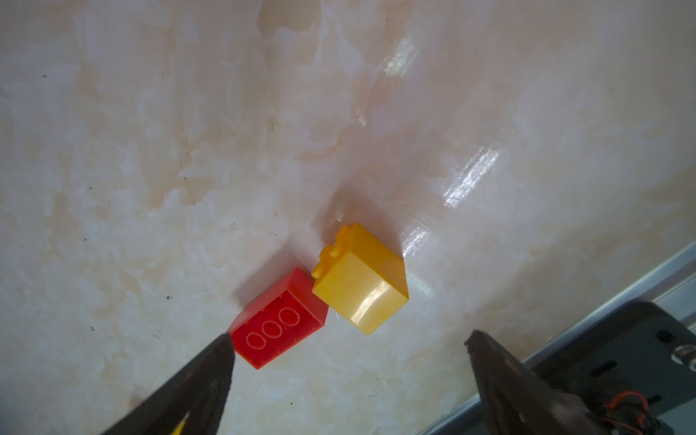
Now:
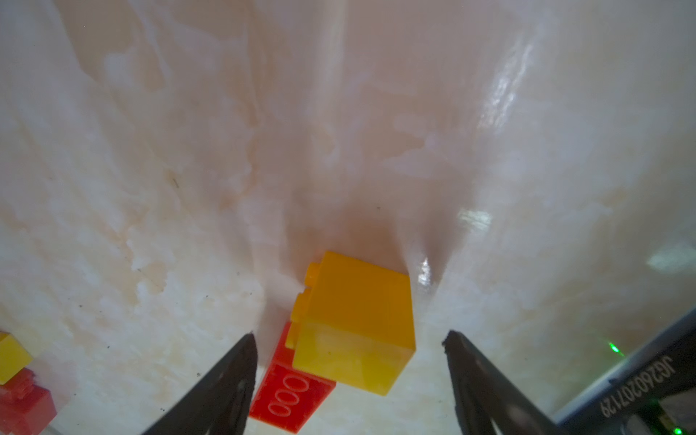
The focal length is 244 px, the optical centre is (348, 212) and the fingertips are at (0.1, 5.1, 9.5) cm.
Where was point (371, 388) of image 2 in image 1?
[361, 326]
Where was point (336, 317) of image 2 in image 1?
[367, 261]
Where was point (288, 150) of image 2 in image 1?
[368, 143]
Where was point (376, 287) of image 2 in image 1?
[386, 257]
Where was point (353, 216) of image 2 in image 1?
[387, 204]
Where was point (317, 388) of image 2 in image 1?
[304, 325]
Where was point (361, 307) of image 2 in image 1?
[379, 263]
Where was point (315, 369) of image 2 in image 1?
[328, 299]
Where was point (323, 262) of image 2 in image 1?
[355, 227]
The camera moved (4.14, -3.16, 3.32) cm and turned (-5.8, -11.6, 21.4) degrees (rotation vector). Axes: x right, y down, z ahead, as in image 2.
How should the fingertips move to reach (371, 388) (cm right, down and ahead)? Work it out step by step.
Same point in image 1: (361, 326)
Lens distortion: small
Without the rotation = (361, 326) rotated by (5.8, 11.6, -21.4) degrees = (446, 281)
Disparity in y = 281 - 388 = -107 px
Pixels from centre = 281 - 212 = 69 px
Depth = (focal length * move down - pixels from centre * move ahead) / disparity = (244 * (-3.16) - 69 * 3.32) / (-107) = (-771.04 - 229.08) / (-107) = -1000.12 / (-107) = 9.3 cm
Right of the camera ≈ 0.9 cm
Down from the camera ≈ 6.3 cm
Offset = (right, down, depth) - fingertips = (0.9, 6.3, 9.3) - (0.1, 5.1, 9.5) = (0.8, 1.2, -0.2) cm
Would closing now pinch that exact spot? maybe
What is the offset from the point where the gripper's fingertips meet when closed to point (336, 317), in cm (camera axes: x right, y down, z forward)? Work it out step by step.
Same point in image 1: (367, 261)
Lens distortion: small
Without the rotation = (367, 261) rotated by (5.8, 11.6, -21.4) degrees = (429, 218)
Disparity in y = 218 - 317 = -99 px
Pixels from centre = 218 - 212 = 6 px
Depth = (focal length * move down - pixels from centre * move ahead) / disparity = (244 * (-3.16) - 6 * 3.32) / (-99) = (-771.04 - 19.92) / (-99) = -790.96 / (-99) = 8.0 cm
Right of the camera ≈ -0.4 cm
Down from the camera ≈ 3.2 cm
Offset = (right, down, depth) - fingertips = (-0.4, 3.2, 8.0) - (0.1, 5.1, 9.5) = (-0.5, -1.9, -1.5) cm
Would closing now pinch that exact spot? no
